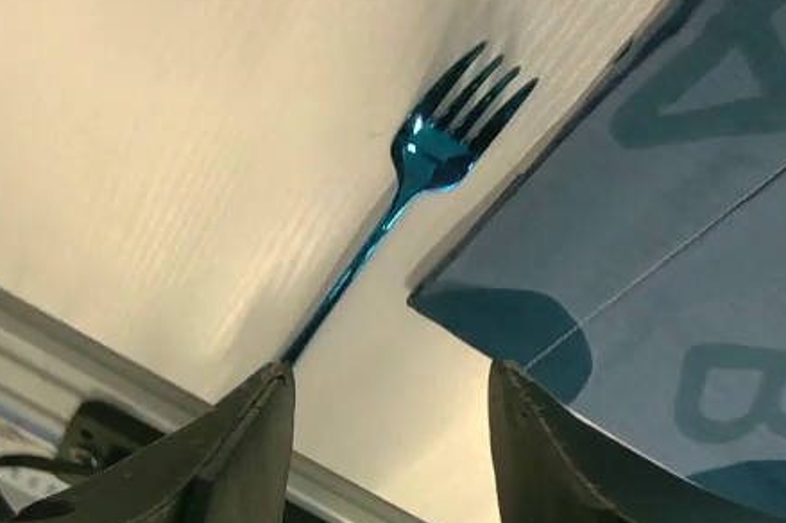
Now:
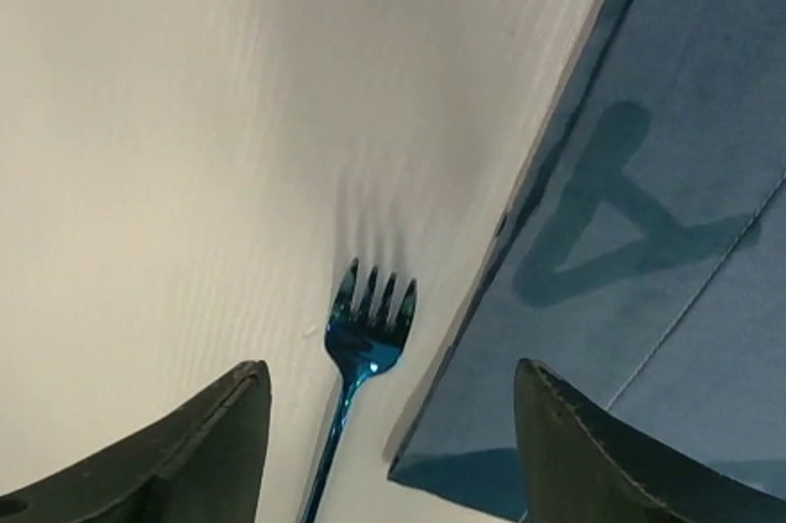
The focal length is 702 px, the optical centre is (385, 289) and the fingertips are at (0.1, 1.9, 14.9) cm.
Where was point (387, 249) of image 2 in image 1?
[494, 56]
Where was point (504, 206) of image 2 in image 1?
[633, 31]
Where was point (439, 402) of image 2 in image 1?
[491, 230]
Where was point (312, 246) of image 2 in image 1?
[411, 41]
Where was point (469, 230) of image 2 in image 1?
[589, 49]
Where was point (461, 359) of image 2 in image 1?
[531, 187]
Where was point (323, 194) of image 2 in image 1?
out of view
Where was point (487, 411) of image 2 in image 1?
[539, 248]
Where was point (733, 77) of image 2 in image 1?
out of view
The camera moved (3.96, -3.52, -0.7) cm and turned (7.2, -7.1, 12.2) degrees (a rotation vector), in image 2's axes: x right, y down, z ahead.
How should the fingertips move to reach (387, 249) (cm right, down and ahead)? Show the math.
Same point in image 1: (494, 56)
Lens distortion: small
Without the rotation = (494, 56) rotated by (-7.2, 7.1, -12.2) degrees = (537, 119)
Parallax in x = 537 - 387 = 150 px
Pixels from centre = 537 - 385 = 152 px
Depth = (focal length * move right - pixels from centre * move ahead) / parallax = (702 * 3.96 - 152 * (-0.7)) / 150 = (2779.92 - (-106.4)) / 150 = 2886.32 / 150 = 19.2 cm
Right of the camera = (x - centre x) * depth / focal length = (387 - 385) * 19.2 / 702 = 0.1 cm
Down from the camera = (y - centre y) * depth / focal length = (249 - 289) * 19.2 / 702 = -1.1 cm
Offset = (right, down, depth) - fingertips = (0.1, -1.1, 19.2) - (0.1, 1.9, 14.9) = (0.0, -3.0, 4.3) cm
If I closed now, would that point be between the fingertips? no
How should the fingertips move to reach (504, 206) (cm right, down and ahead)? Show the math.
Same point in image 1: (633, 31)
Lens distortion: small
Without the rotation = (633, 31) rotated by (-7.2, 7.1, -12.2) degrees = (670, 62)
Parallax in x = 670 - 504 = 166 px
Pixels from centre = 670 - 385 = 285 px
Depth = (focal length * move right - pixels from centre * move ahead) / parallax = (702 * 3.96 - 285 * (-0.7)) / 166 = (2779.92 - (-199.5)) / 166 = 2979.42 / 166 = 17.9 cm
Right of the camera = (x - centre x) * depth / focal length = (504 - 385) * 17.9 / 702 = 3.0 cm
Down from the camera = (y - centre y) * depth / focal length = (206 - 289) * 17.9 / 702 = -2.1 cm
Offset = (right, down, depth) - fingertips = (3.0, -2.1, 17.9) - (0.1, 1.9, 14.9) = (2.9, -4.0, 3.0) cm
If I closed now, would that point be between the fingertips? no
